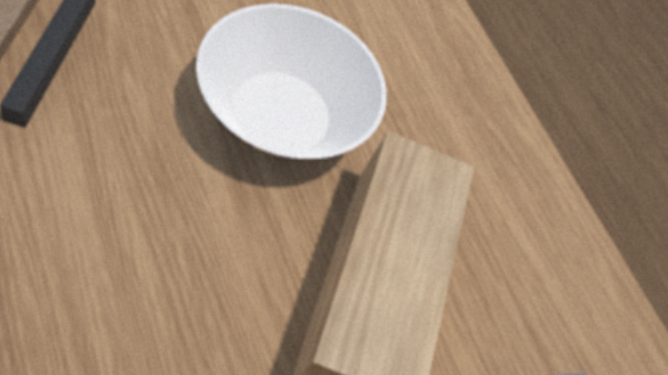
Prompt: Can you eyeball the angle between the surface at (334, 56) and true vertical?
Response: 34°.

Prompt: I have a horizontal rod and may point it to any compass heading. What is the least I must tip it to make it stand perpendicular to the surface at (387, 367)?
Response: 90°.

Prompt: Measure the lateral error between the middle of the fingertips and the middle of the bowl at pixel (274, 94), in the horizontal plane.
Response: 22.5 cm.

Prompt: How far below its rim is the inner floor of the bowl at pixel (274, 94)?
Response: 3.2 cm.

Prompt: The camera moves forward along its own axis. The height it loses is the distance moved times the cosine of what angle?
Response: 35°.

